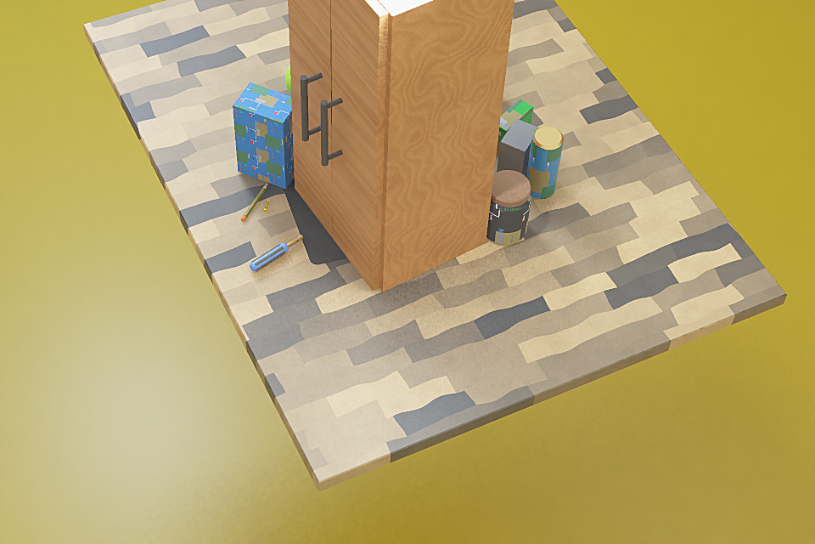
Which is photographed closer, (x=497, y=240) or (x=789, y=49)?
(x=497, y=240)

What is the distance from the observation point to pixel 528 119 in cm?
266.6

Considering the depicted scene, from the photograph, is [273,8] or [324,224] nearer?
[324,224]

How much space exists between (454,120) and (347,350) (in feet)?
1.372

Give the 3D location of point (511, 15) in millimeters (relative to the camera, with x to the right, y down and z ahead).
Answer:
(148, -363, 2148)

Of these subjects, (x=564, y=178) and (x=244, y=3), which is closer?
(x=564, y=178)

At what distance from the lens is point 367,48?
208.7 centimetres

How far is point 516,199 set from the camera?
2.469m

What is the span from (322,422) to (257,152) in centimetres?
51.1

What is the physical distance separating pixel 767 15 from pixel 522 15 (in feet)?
5.109

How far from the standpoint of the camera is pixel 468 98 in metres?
2.231

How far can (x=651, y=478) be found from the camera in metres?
3.299

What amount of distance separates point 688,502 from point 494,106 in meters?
1.322

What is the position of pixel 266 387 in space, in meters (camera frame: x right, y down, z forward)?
(-0.221, 0.181, 2.379)

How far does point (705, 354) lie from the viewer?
3.510m

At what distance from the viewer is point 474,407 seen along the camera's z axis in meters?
2.351

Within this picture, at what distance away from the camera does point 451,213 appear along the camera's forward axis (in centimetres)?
242.9
